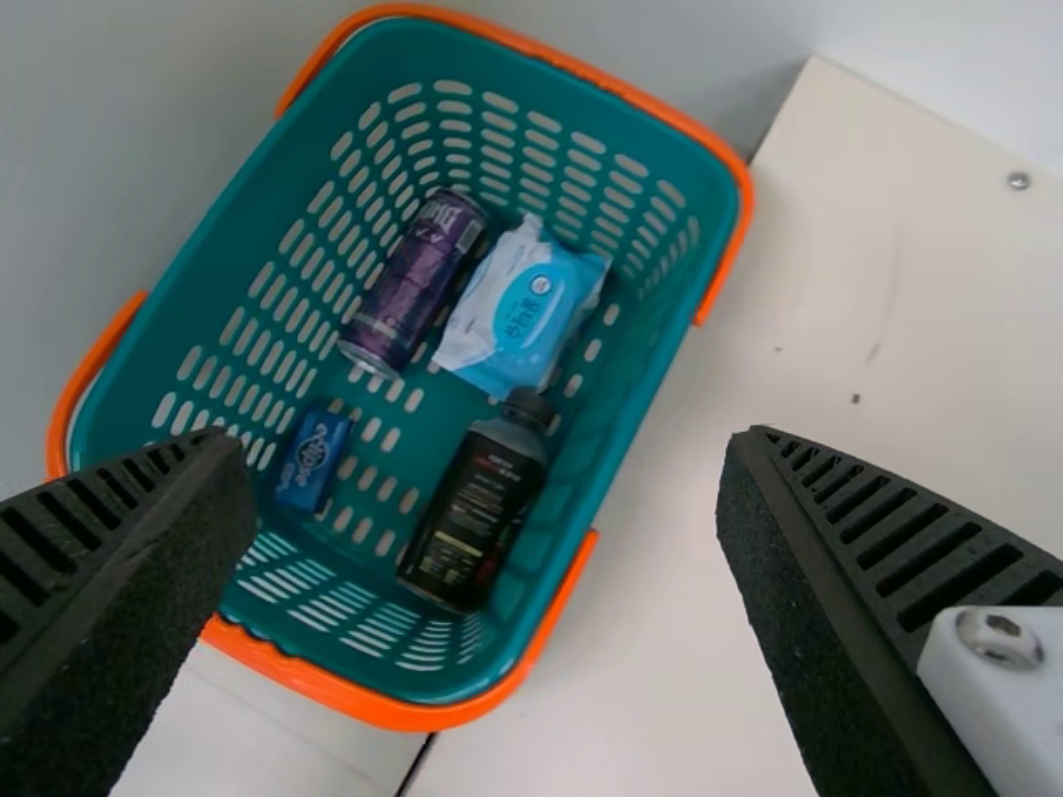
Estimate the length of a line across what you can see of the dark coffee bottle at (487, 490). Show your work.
Physical size ≈ 16.1 cm
Opposite edges: (433, 599), (536, 394)
Apparent size = sqrt((536 - 433)^2 + (599 - 394)^2) = 229 px
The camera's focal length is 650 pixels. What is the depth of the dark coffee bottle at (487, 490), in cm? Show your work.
Depth = focal length * physical size / apparent size = 650 * 16.1 / 229 = 45.7 cm
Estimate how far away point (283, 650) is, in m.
0.317
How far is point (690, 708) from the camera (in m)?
0.357
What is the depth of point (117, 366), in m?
0.326
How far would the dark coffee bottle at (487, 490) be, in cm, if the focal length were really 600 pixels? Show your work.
Depth = focal length * physical size / apparent size = 600 * 16.1 / 229 = 42.2 cm
